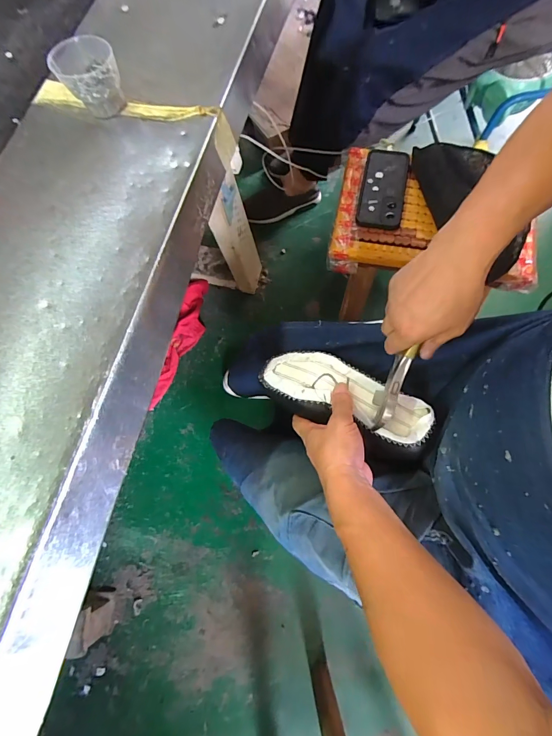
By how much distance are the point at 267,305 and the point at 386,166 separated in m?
0.571

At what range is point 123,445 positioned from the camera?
0.340m

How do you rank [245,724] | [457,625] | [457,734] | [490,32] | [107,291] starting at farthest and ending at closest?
[245,724] > [490,32] > [107,291] > [457,625] > [457,734]

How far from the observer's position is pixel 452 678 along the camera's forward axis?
21.3 centimetres

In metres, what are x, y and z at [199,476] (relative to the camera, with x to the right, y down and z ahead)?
(-0.199, 0.296, 0.990)

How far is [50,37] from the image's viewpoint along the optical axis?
0.534 meters

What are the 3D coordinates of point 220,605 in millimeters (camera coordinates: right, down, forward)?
(-129, 591, 899)

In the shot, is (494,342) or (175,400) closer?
(494,342)

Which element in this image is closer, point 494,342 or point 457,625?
point 457,625

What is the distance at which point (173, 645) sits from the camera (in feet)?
2.908

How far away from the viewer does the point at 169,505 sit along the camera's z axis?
0.989 metres

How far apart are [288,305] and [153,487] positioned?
0.661 meters

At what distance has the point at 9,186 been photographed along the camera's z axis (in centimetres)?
40.0

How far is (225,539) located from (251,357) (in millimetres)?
604

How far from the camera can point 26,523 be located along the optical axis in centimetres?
30.5

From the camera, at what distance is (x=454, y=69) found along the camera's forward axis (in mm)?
674

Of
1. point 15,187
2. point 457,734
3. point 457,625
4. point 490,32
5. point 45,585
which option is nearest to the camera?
point 457,734

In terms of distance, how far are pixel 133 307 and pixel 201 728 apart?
1.002 metres

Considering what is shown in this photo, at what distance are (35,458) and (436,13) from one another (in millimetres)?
953

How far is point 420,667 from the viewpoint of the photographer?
0.731 ft

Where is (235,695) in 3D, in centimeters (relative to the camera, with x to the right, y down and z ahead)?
(-8.6, 76.6, 84.4)

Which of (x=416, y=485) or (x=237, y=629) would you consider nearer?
(x=416, y=485)

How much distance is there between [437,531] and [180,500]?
77.5 cm
